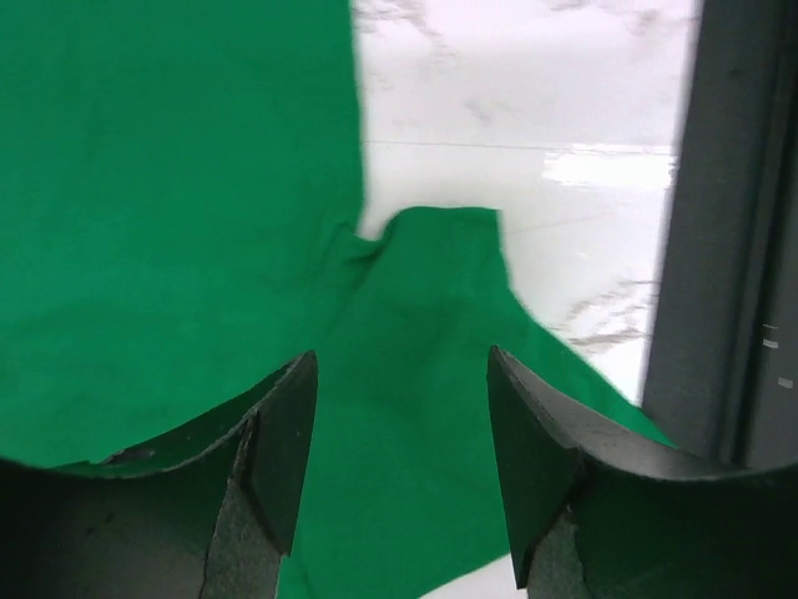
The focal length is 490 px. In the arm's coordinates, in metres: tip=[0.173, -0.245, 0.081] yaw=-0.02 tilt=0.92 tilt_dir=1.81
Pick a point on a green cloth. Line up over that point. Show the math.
Green cloth: pixel (181, 171)
Where the gripper would land: (451, 343)
Error right in the picture ~ -0.138 m
Error up in the picture ~ 0.085 m
Picture right, in the arm's axes = (cos(yaw), sin(yaw)) = (cos(-0.02), sin(-0.02)) = (1.000, -0.020)
Picture up, in the arm's axes = (-sin(yaw), cos(yaw)) = (0.020, 1.000)
Move = error right * picture right + error up * picture up = -0.138 * (1.000, -0.020) + 0.085 * (0.020, 1.000) = (-0.136, 0.088) m
Target = tip + move = (0.173, -0.245) + (-0.136, 0.088) = (0.037, -0.157) m
Distance to move = sqrt((-0.136)**2 + 0.088**2) = 0.162 m
Already lined up (within 0.02 m)? 0.162 >= 0.02, so no
